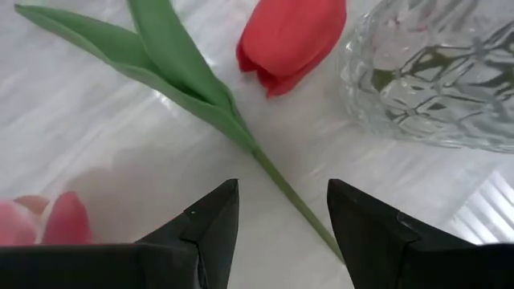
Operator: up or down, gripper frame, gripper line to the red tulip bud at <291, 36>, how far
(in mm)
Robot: 60mm up
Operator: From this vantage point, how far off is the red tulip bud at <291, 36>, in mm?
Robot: approx. 87mm
